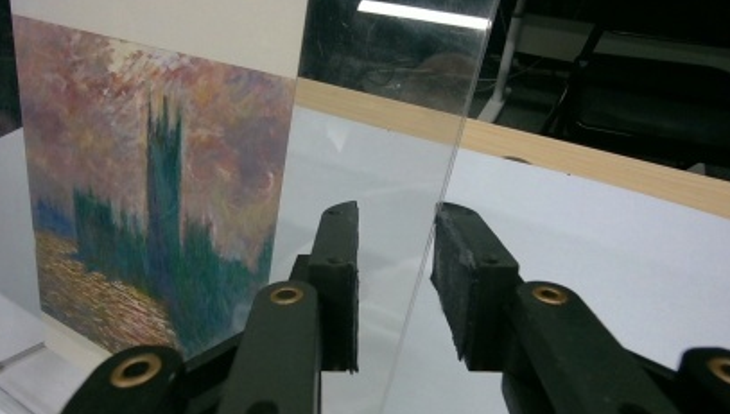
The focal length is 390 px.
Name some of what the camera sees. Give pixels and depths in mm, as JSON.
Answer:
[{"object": "sheet", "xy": [388, 120], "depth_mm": 93}]

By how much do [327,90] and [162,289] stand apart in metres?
0.116

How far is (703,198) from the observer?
0.407 metres

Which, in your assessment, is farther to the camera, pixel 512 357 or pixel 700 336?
pixel 700 336

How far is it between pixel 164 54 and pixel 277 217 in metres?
0.058

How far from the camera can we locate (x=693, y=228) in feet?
1.136

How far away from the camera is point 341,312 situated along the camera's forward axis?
0.246ft

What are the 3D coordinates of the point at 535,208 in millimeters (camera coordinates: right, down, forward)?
(160, 2, 367)

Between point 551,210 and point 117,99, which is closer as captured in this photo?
point 117,99

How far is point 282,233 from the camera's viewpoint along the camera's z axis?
0.118 meters

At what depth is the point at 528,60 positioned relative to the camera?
66.46 inches

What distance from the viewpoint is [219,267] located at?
0.135m

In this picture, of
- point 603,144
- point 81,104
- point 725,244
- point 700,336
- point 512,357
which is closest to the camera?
point 512,357

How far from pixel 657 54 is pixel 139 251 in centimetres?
140.2

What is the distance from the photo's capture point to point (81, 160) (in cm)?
15.1

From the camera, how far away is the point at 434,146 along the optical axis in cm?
9.2

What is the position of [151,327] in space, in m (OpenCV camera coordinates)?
(-0.090, 0.051, 0.163)
